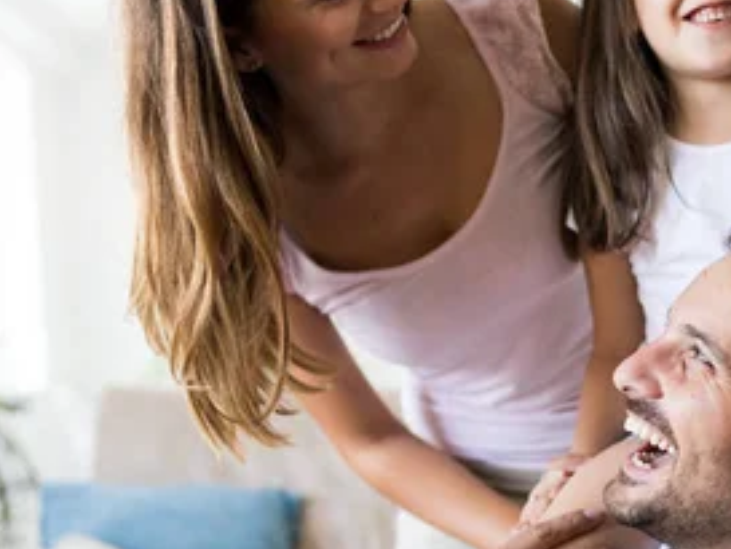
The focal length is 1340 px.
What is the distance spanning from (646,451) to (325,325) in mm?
524

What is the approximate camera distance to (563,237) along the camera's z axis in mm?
1479

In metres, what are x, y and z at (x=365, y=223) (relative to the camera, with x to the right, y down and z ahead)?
(0.00, -0.06, 1.48)

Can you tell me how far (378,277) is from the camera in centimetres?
145

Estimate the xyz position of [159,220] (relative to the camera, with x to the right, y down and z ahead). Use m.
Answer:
(-0.21, -0.05, 1.34)

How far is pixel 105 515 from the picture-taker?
254 cm

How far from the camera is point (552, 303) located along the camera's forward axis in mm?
1509

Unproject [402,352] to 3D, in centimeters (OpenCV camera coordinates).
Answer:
(4, 9, 154)

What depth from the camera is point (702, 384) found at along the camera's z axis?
1.11 m

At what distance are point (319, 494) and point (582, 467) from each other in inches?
61.0

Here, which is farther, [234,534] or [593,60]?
[234,534]

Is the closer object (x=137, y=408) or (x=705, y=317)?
(x=705, y=317)

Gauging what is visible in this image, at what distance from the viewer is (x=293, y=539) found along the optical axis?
2651mm

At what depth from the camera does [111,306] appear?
21.8 feet

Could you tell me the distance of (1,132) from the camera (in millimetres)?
6030

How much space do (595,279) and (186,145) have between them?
452 millimetres

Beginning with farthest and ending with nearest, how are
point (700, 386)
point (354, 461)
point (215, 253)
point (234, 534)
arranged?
point (234, 534) > point (354, 461) > point (215, 253) > point (700, 386)

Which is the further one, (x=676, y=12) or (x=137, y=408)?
(x=137, y=408)

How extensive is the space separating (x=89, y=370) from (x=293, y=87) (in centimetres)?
543

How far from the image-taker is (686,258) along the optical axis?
1.37 meters

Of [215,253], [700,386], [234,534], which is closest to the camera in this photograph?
[700,386]

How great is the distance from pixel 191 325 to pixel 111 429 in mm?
1513

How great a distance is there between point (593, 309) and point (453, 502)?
0.85 ft
